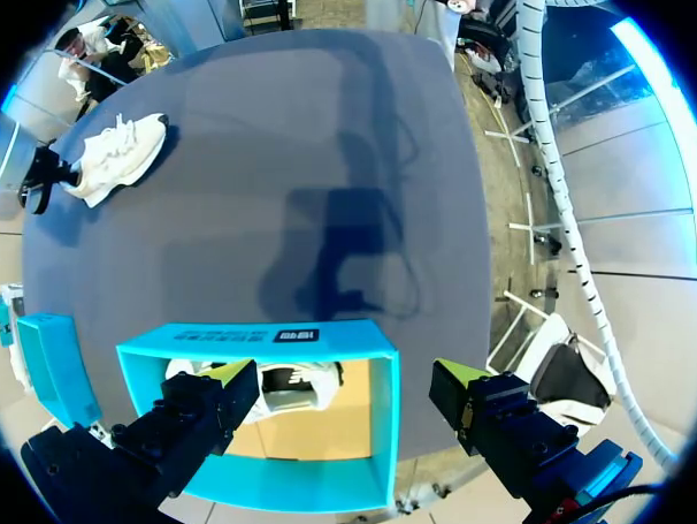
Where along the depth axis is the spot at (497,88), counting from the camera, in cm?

115.3 centimetres

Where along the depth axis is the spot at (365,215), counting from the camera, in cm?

37.6 centimetres

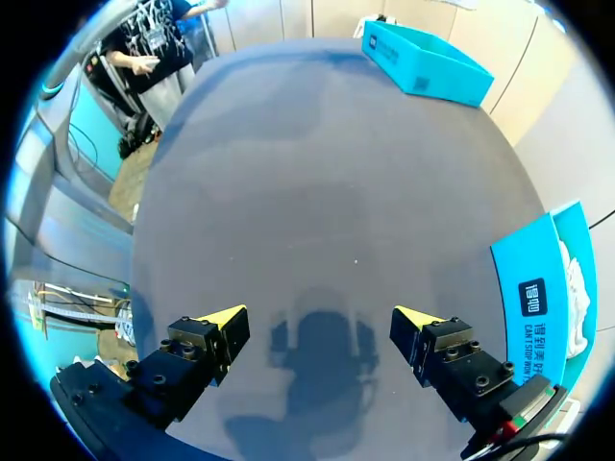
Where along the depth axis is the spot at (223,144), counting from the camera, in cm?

32.9 centimetres

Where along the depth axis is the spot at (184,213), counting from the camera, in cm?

28.1 centimetres

